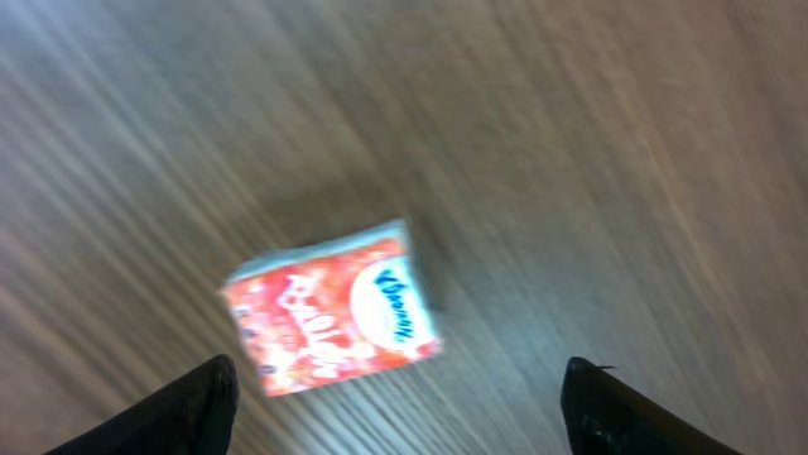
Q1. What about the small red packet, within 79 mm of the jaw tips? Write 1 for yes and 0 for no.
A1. 1

